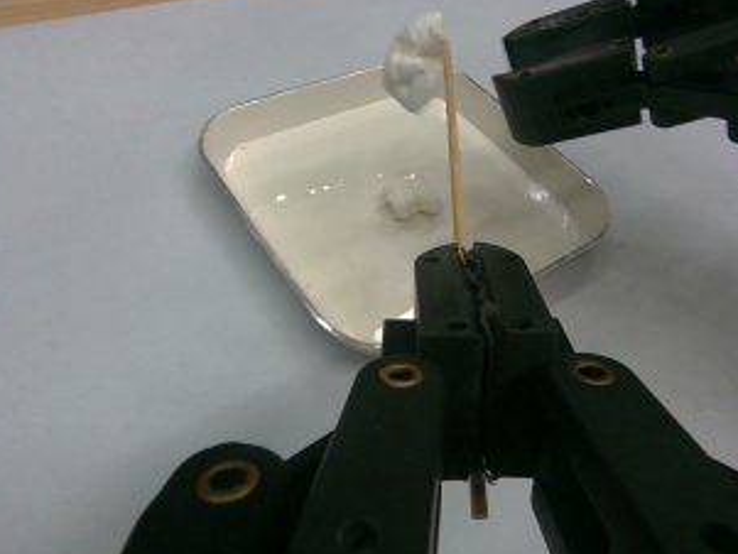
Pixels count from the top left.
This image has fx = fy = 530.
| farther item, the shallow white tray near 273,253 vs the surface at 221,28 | The surface at 221,28 |
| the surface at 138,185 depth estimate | 249 mm |
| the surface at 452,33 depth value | 354 mm |
